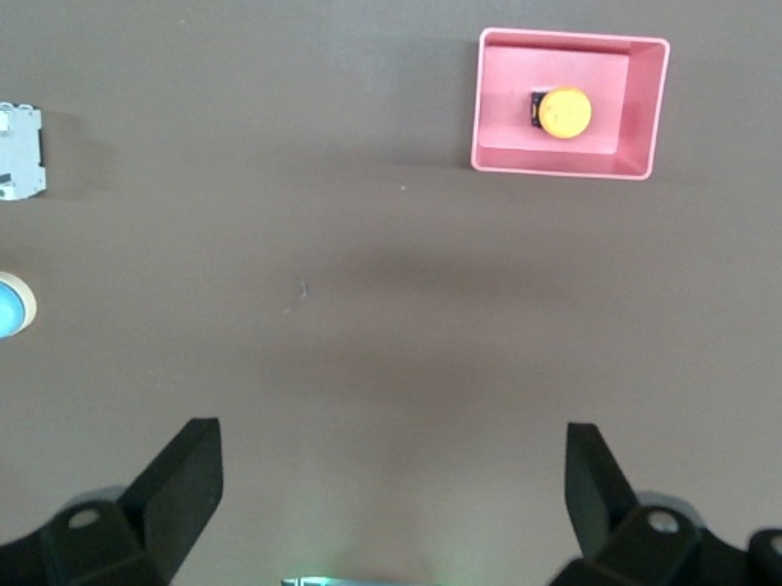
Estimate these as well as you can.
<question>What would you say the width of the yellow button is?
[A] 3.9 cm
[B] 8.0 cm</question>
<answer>[A]</answer>
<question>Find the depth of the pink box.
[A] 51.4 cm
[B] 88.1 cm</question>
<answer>[A]</answer>
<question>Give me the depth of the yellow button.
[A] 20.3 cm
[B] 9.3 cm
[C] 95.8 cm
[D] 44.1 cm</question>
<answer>[D]</answer>
